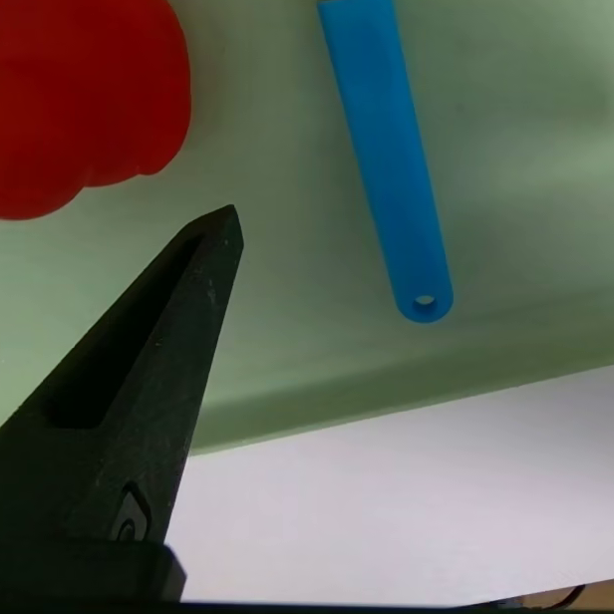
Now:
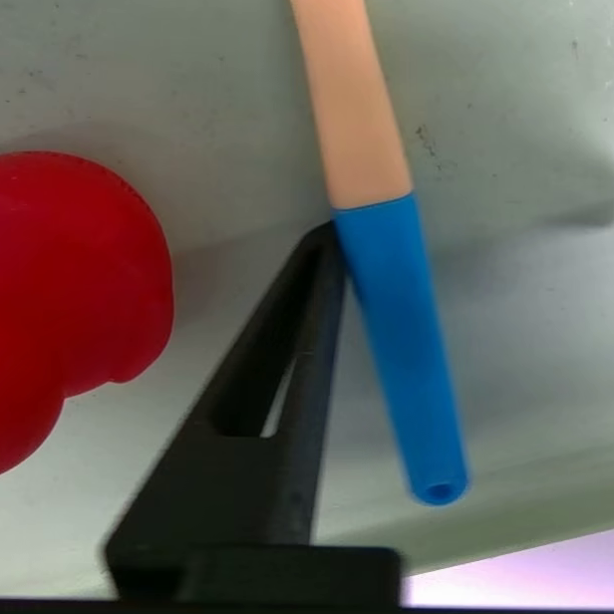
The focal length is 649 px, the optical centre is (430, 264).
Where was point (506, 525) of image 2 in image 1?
[506, 364]
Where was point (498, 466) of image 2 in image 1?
[497, 305]
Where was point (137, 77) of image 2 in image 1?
out of view
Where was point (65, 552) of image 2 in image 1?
hidden
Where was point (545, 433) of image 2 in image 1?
[540, 269]
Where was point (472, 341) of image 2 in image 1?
[463, 163]
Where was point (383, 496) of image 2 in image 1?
[390, 333]
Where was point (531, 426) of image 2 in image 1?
[526, 260]
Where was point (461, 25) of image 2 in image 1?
out of view
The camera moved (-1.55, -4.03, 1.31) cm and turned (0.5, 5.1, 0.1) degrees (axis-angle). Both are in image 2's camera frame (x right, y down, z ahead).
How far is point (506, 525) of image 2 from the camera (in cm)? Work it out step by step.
Same point in image 1: (506, 364)
Lens distortion: small
Without the rotation = (506, 364) rotated by (-0.5, -5.1, -0.1) degrees = (448, 369)
Shift in y = 369 - 525 = -156 px
Pixels from centre = 369 - 264 = 105 px
Depth = (focal length · move down - pixels from centre · move ahead) / shift = (649 · (-4.03) - 105 · 1.31) / (-156) = (-2615.47 - 137.55) / (-156) = -2753.02 / (-156) = 17.6 cm
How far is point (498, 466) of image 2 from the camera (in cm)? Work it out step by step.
Same point in image 1: (497, 305)
Lens distortion: small
Without the rotation = (497, 305) rotated by (-0.5, -5.1, -0.1) degrees = (439, 310)
Shift in y = 310 - 466 = -156 px
Pixels from centre = 310 - 264 = 46 px
Depth = (focal length · move down - pixels from centre · move ahead) / shift = (649 · (-4.03) - 46 · 1.31) / (-156) = (-2615.47 - 60.26) / (-156) = -2675.73 / (-156) = 17.2 cm
